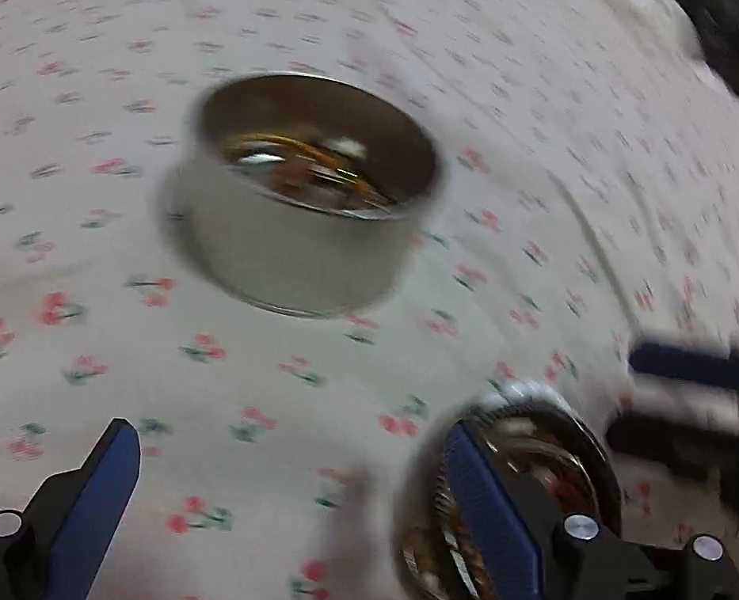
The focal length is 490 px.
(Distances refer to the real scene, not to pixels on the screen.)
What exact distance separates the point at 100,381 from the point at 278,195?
0.09 meters

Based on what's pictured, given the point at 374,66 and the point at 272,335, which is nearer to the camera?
the point at 272,335

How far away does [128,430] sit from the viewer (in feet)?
0.33

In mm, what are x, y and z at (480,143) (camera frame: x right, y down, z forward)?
(66, -89, 268)

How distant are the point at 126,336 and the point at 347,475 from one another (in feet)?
0.29

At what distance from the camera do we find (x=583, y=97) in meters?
0.36

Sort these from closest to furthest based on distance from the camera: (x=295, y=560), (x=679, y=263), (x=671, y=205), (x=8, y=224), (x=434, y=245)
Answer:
(x=295, y=560)
(x=8, y=224)
(x=434, y=245)
(x=679, y=263)
(x=671, y=205)

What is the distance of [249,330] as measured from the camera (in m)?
0.17

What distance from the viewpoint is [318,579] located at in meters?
0.13

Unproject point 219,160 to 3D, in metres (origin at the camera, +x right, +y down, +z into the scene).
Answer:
(-0.047, -0.045, 0.147)

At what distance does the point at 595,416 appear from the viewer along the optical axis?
19.4 centimetres

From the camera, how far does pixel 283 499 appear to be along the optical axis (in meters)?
0.14

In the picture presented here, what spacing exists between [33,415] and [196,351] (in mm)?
61

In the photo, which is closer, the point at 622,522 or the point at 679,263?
the point at 622,522

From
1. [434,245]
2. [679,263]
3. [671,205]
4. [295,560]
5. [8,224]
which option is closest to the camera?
[295,560]

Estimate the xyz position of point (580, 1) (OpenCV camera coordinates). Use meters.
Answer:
(0.317, -0.413, 0.551)

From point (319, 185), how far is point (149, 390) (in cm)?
11.5

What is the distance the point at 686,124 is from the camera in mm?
407

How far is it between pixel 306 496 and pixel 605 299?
0.579 feet

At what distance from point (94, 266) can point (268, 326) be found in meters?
0.07

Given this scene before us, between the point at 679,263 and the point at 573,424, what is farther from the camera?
the point at 679,263

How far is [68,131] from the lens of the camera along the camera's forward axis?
192 mm

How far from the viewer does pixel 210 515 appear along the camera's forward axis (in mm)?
133
